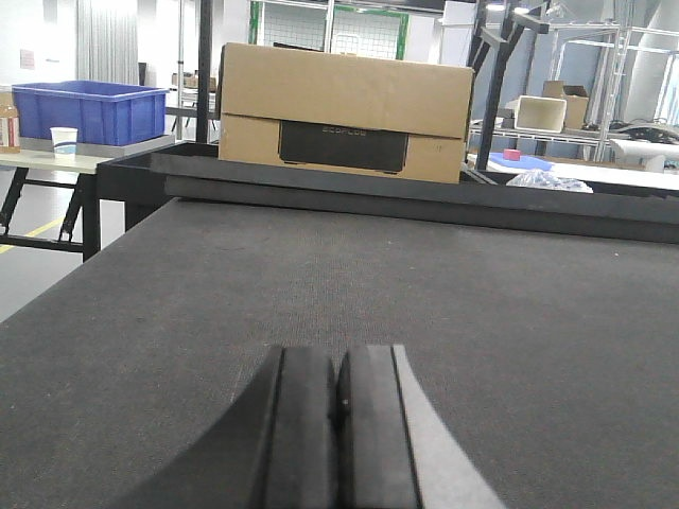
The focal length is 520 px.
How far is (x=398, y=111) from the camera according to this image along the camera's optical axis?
93.6 centimetres

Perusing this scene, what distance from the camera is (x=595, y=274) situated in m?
0.761

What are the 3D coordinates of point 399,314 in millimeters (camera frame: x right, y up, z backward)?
(80, -88, -562)

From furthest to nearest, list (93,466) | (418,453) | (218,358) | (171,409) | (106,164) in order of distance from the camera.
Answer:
1. (106,164)
2. (218,358)
3. (171,409)
4. (93,466)
5. (418,453)

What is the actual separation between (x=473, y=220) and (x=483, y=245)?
12.1 centimetres

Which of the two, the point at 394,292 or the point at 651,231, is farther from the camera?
the point at 651,231

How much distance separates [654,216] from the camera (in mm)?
961

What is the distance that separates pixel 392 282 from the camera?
651 millimetres

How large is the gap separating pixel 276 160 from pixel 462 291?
1.474ft

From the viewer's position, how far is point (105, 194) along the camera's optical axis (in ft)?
4.183

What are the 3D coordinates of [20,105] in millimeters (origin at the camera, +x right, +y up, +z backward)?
(-807, 337, -1404)

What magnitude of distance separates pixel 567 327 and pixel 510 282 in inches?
4.93

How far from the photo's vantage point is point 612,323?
0.593m

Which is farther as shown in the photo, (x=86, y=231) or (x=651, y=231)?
(x=86, y=231)

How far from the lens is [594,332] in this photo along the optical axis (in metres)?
0.569

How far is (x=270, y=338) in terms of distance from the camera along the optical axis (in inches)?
19.05

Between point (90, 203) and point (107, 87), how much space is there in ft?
2.064

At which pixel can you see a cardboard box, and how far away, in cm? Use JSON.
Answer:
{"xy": [345, 111], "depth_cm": 93.4}
